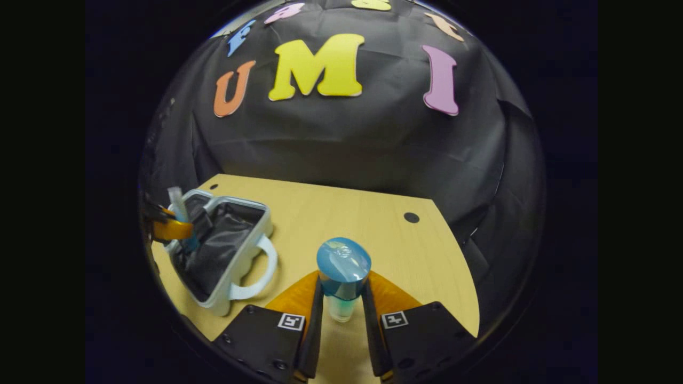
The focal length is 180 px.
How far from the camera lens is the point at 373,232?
43.9cm

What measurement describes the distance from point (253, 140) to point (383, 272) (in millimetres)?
736

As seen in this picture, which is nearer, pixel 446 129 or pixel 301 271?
pixel 301 271

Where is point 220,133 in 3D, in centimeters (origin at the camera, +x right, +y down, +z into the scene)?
(-64.9, -36.9, 64.4)

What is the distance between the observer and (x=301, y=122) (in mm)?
538

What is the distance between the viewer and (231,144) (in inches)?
26.10

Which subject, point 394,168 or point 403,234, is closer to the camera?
point 403,234

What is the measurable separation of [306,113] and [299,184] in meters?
0.32

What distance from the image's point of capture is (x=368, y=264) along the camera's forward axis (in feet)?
0.33

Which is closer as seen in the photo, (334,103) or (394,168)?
(334,103)

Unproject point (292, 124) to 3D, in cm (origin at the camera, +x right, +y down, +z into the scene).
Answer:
(-18.9, -29.7, 54.8)

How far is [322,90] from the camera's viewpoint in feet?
1.51

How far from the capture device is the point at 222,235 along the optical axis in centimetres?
33.1

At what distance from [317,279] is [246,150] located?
0.76 m

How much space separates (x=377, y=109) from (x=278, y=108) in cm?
37.1

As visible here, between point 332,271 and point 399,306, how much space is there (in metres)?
0.05

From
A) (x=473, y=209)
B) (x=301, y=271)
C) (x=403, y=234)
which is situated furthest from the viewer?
(x=473, y=209)

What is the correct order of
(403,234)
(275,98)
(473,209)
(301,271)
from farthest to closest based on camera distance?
(473,209) > (275,98) > (403,234) > (301,271)

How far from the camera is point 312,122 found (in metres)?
0.53

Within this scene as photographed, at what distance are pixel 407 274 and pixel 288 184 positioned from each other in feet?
1.86

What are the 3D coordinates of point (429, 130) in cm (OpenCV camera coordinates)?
(31.0, -25.9, 50.1)

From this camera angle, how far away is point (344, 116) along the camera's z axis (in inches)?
19.79

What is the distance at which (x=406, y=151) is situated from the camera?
0.56 meters
